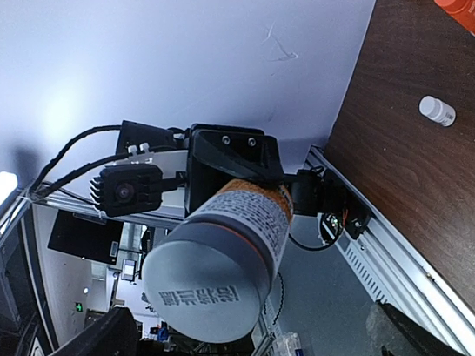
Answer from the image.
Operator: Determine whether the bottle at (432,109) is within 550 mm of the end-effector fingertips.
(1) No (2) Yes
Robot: 2
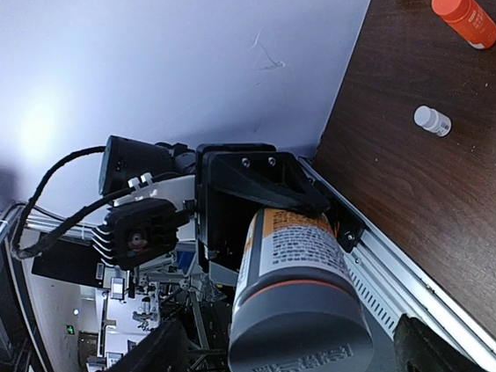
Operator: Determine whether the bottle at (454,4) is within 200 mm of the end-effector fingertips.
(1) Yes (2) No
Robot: 2
